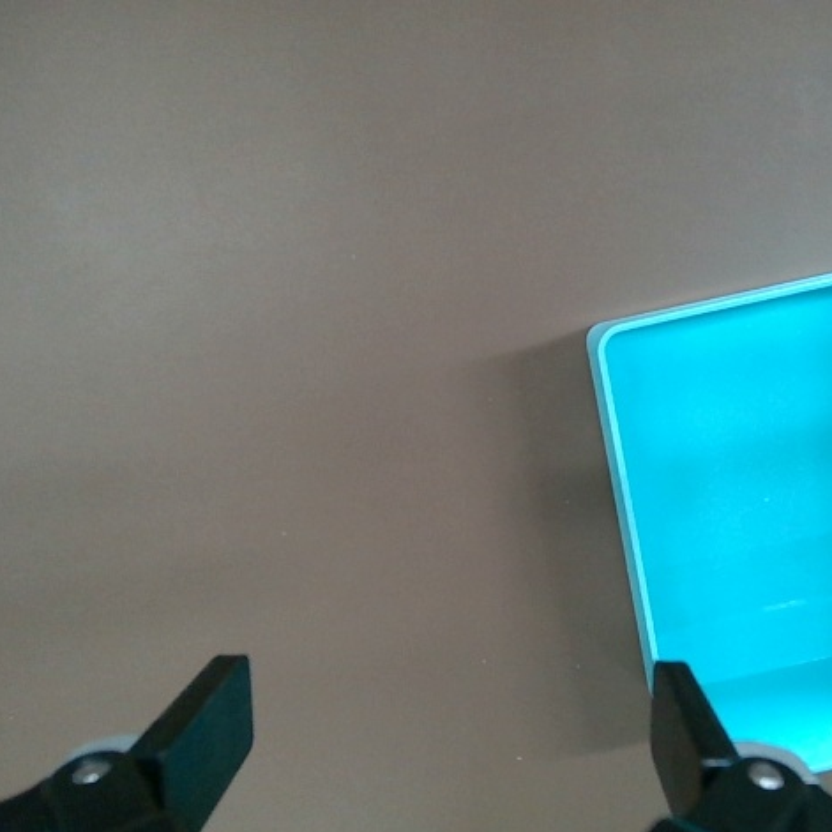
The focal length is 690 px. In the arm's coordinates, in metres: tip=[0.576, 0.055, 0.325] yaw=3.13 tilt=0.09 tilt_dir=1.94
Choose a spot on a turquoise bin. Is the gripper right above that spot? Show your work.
Turquoise bin: pixel (813, 437)
Going straight down, the gripper lands at: (466, 418)
Gap right in the picture ≈ 0.256 m
Gap up in the picture ≈ -0.020 m
Picture right, in the arm's axes = (cos(yaw), sin(yaw)) = (cos(3.13), sin(3.13)) = (-1.000, 0.012)
Picture up, in the arm's axes = (-sin(yaw), cos(yaw)) = (-0.012, -1.000)
Move = gap right * picture right + gap up * picture up = 0.256 * (-1.000, 0.012) + (-0.020) * (-0.012, -1.000) = (-0.256, 0.023) m
Target = tip + move = (0.576, 0.055) + (-0.256, 0.023) = (0.320, 0.078) m
Length of the move = sqrt((-0.256)^2 + 0.023^2) = 0.257 m
Lined up (within 0.02 m)? 0.257 >= 0.02, so no
